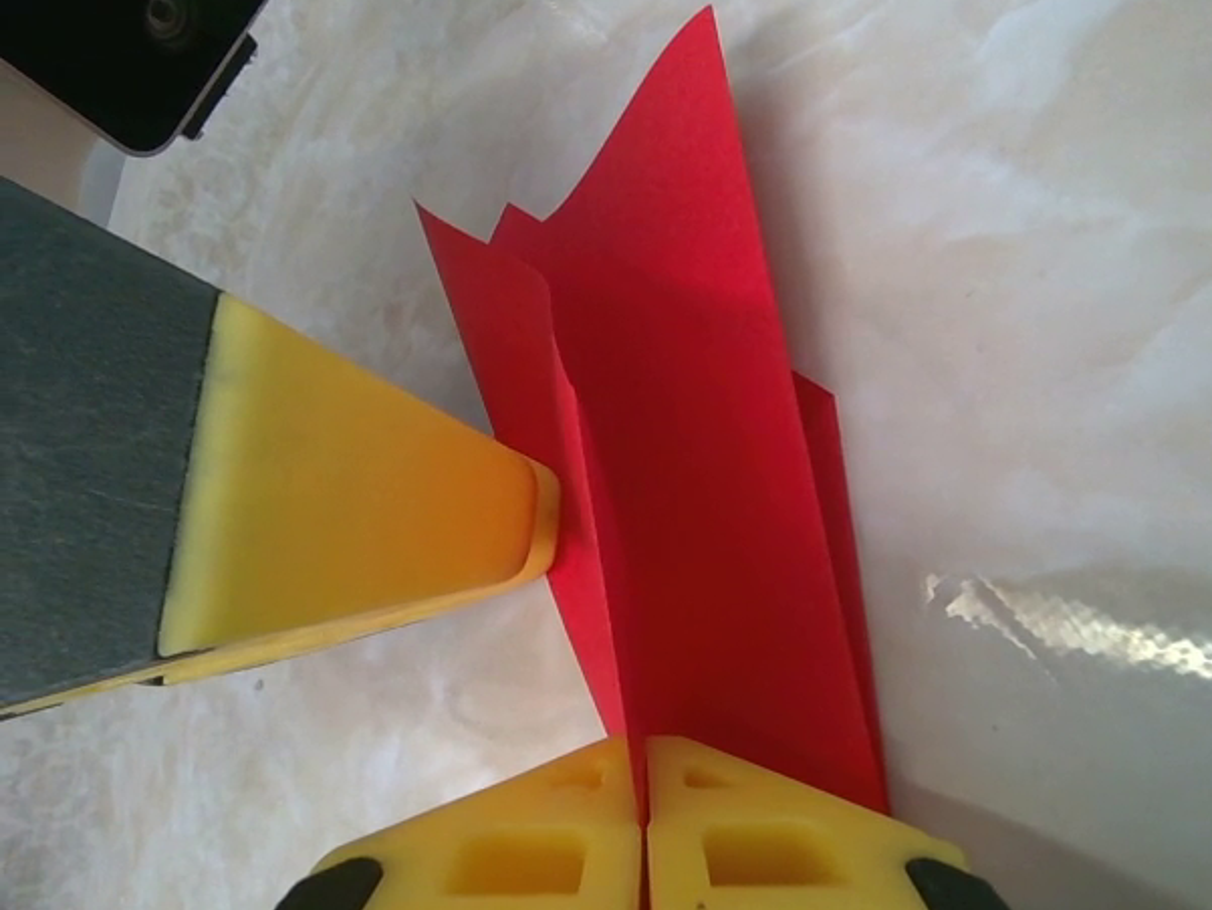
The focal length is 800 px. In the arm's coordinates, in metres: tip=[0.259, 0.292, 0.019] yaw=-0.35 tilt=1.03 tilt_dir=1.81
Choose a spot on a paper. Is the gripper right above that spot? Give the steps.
Paper: at (620, 319)
Where the gripper would land: (707, 772)
Error right in the picture ≈ -0.009 m
Error up in the picture ≈ 0.067 m
Picture right, in the arm's axes = (cos(yaw), sin(yaw)) = (cos(-0.35), sin(-0.35)) = (0.939, -0.343)
Picture up, in the arm's axes = (-sin(yaw), cos(yaw)) = (0.343, 0.939)
Move = error right × picture right + error up × picture up = -0.009 × (0.939, -0.343) + 0.067 × (0.343, 0.939) = (0.015, 0.066) m
New position = tip + move = (0.259, 0.292) + (0.015, 0.066) = (0.274, 0.358) m
Distance to move = √(0.015² + 0.066²) = 0.068 m
Lined up (within 0.02 m)? 0.068 ≥ 0.02, so no
